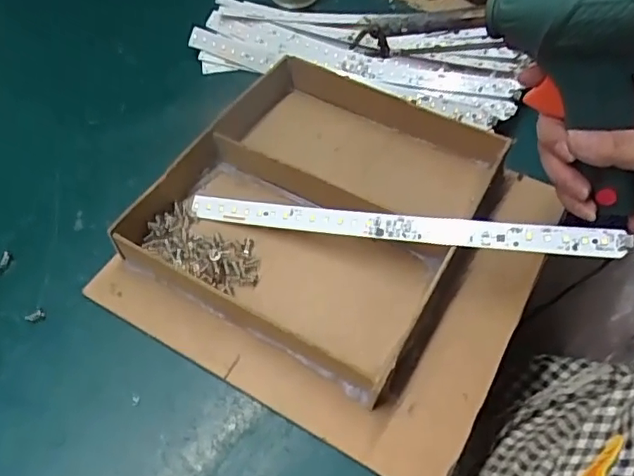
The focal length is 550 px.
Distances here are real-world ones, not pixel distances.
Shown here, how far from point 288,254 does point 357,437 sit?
0.133 meters

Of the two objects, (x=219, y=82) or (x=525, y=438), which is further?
(x=219, y=82)

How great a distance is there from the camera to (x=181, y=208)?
0.406 meters

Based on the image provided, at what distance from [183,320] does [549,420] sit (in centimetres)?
25.7

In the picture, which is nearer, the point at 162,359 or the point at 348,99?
the point at 162,359

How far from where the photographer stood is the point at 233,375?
1.104 feet

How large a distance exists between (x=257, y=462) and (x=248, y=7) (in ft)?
1.440

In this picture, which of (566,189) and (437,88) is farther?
(437,88)

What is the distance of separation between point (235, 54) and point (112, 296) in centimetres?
27.1

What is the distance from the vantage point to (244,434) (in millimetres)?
318

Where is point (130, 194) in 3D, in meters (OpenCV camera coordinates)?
(-0.146, -0.034, 0.422)

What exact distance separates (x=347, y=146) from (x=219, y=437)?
9.73 inches

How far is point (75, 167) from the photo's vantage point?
43.4cm

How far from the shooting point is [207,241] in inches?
15.37

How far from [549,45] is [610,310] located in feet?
1.892

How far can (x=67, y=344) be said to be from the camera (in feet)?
1.159

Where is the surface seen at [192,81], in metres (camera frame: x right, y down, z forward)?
(-0.120, -0.150, 0.522)

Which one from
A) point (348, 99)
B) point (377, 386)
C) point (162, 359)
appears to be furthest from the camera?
point (348, 99)

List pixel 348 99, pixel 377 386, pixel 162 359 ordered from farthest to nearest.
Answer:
pixel 348 99
pixel 162 359
pixel 377 386

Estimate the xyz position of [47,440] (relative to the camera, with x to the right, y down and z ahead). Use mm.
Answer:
(-158, 118, 315)

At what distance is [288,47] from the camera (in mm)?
517

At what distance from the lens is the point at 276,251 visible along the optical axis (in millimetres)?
387

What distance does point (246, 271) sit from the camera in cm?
37.8
